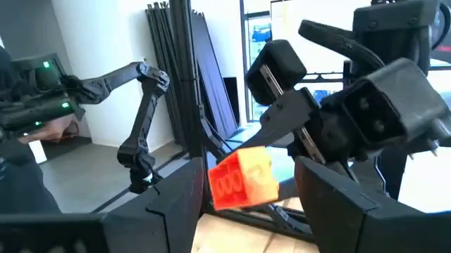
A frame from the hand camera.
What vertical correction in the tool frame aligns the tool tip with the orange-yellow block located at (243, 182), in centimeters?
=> Down 2.1 centimeters
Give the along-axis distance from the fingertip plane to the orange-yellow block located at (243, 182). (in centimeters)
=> About 1.8 centimeters
